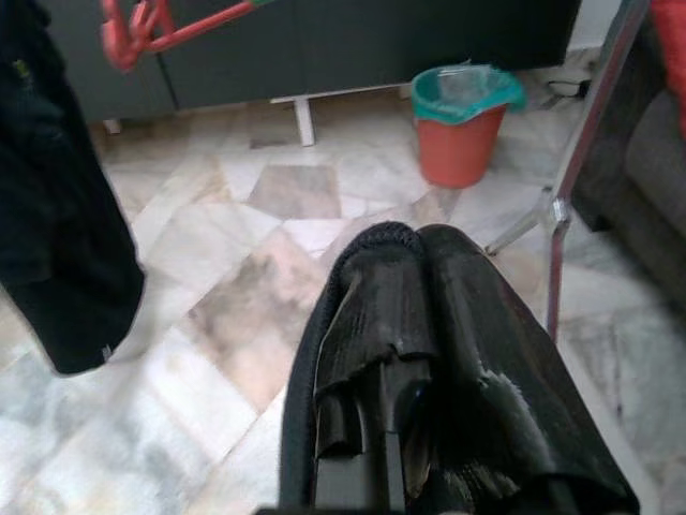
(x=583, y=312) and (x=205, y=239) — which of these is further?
(x=205, y=239)

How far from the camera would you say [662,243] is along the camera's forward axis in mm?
806

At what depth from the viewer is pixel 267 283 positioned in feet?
3.395

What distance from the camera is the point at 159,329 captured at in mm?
963

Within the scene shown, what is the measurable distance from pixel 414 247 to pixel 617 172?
3.270 ft

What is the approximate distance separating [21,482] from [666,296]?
1.298 metres

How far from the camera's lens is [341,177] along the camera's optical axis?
130.3cm

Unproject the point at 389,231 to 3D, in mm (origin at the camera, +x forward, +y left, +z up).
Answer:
(89, -9, 4)

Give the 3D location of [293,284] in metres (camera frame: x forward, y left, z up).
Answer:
(1.026, 0.120, -0.077)

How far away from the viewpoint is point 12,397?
2.858 feet

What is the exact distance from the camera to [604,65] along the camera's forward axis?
518 mm

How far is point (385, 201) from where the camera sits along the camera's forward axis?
47.71 inches

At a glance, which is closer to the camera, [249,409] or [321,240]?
[249,409]

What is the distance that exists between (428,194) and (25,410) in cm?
105.2

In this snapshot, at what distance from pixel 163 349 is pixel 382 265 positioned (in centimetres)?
95.7

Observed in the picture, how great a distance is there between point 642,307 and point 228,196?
1.078 m

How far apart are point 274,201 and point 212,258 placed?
0.838 feet

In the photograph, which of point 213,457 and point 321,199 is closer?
point 213,457

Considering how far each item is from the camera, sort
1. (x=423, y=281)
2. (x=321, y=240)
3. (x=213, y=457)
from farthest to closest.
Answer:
(x=321, y=240)
(x=213, y=457)
(x=423, y=281)

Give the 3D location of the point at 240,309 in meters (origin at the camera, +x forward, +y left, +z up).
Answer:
(0.987, 0.235, -0.131)

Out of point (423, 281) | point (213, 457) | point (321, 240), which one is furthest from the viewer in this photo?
point (321, 240)

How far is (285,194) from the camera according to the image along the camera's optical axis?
126.9 cm

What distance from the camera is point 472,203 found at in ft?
3.869
